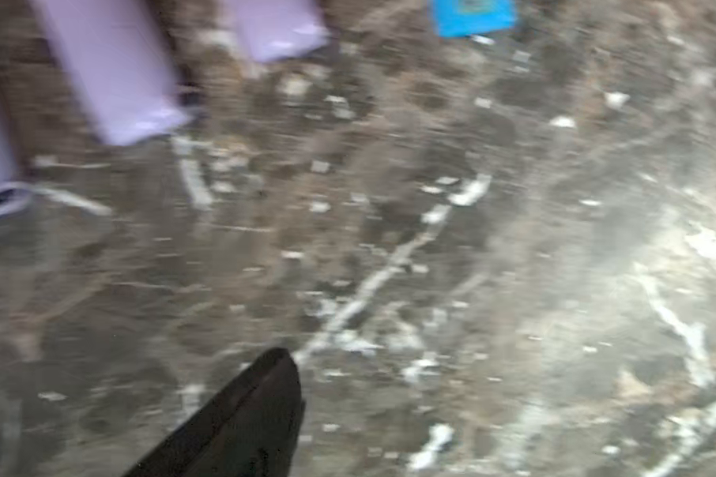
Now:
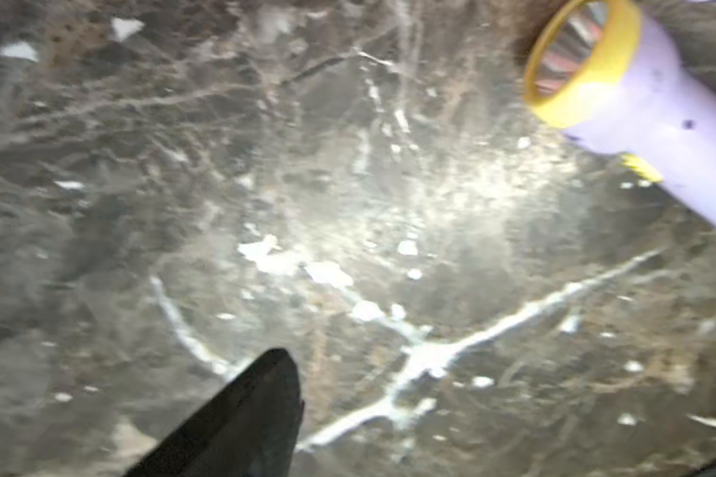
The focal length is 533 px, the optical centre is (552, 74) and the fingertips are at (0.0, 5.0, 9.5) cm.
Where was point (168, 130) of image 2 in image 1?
[642, 161]
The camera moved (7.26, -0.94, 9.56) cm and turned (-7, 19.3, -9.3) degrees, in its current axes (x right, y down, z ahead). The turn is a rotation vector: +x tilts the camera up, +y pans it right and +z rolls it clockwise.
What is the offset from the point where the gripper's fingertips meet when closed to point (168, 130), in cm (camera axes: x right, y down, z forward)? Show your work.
Match in image 1: (642, 161)
Lens distortion: small
Corrected for the turn = (642, 161) rotated by (7, -19.3, 9.3) degrees = (451, 94)
Disparity in x = 451 − 168 = 283 px
Pixels from centre = 451 − 552 = -101 px
Depth = (focal length × move right − pixels from centre × move ahead) / disparity = (533 × 7.26 − (-101) × 9.56) / 283 = (3869.58 − (-965.56)) / 283 = 4835.14 / 283 = 17.1 cm
Right of the camera = (x − centre x) × depth / focal length = (168 − 552) × 17.1 / 533 = -12.3 cm
Down from the camera = (y − centre y) × depth / focal length = (130 − 74) × 17.1 / 533 = 1.8 cm
Offset = (right, down, depth) − fingertips = (-12.3, 1.8, 17.1) − (0.0, 5.0, 9.5) = (-12.3, -3.2, 7.6) cm
Between the fingers? no
